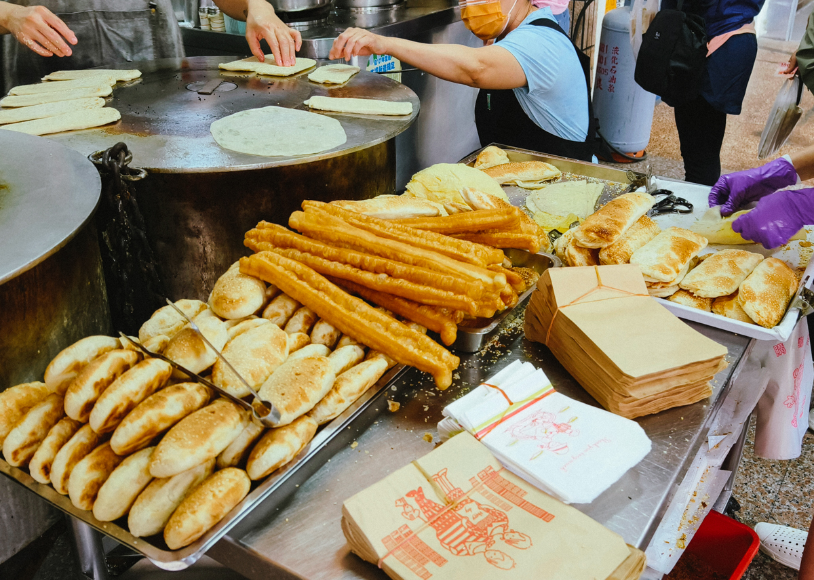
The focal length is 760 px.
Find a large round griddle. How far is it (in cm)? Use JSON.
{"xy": [191, 114], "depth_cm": 153.7}
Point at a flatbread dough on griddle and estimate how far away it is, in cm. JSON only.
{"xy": [277, 133], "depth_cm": 145.9}
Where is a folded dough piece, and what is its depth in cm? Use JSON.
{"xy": [359, 106], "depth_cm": 159.4}
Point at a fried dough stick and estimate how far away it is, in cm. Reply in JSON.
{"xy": [359, 260], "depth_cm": 111.5}
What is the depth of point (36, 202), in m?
1.120
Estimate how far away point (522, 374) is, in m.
1.010
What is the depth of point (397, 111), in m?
1.561
